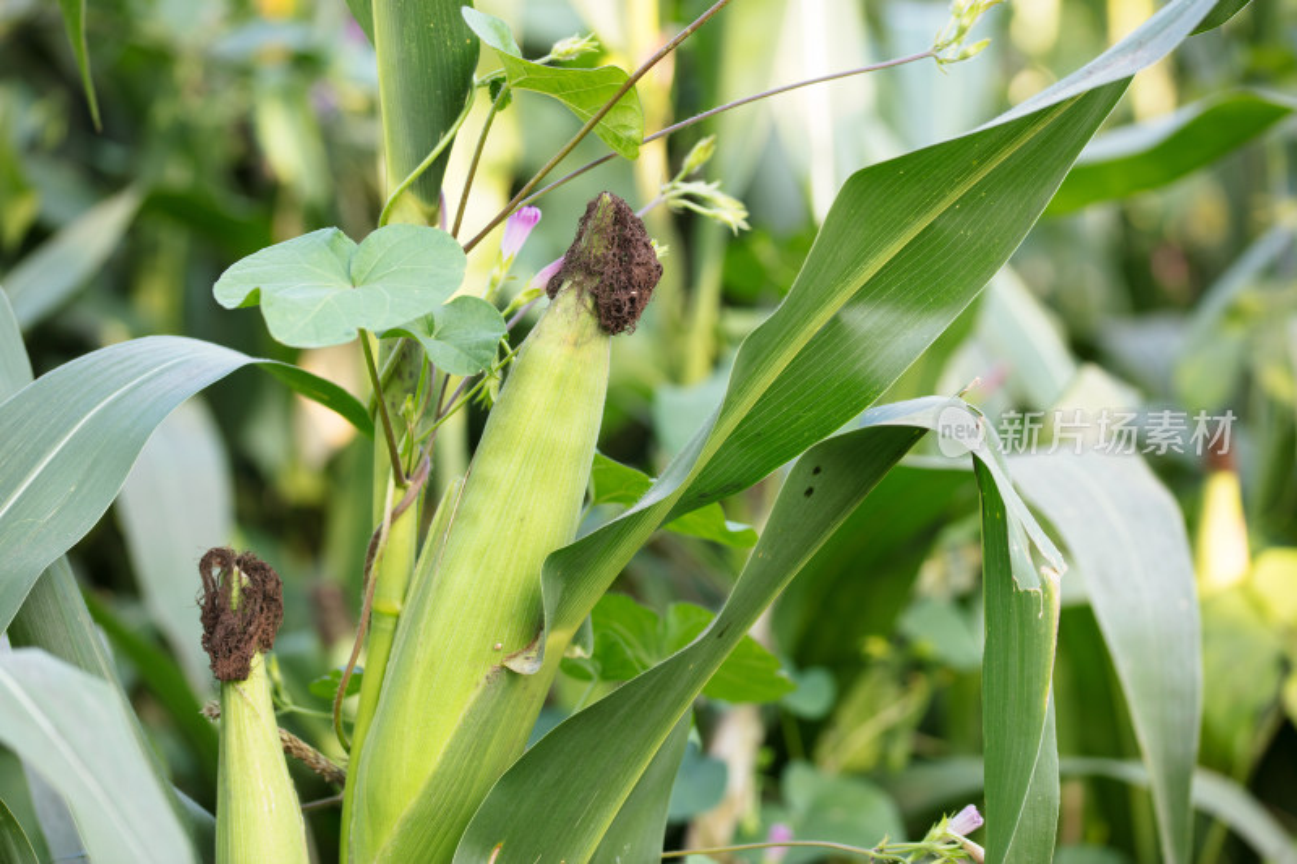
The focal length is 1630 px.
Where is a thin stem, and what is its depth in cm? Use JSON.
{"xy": [728, 107], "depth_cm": 52.6}
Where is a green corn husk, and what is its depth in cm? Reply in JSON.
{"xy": [496, 573], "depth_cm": 53.8}
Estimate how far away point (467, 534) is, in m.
0.541
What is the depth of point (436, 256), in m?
0.520
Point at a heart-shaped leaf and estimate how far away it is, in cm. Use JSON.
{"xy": [346, 281], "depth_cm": 52.4}
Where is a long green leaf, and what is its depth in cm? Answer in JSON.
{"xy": [1015, 688], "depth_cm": 52.4}
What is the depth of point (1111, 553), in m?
0.762
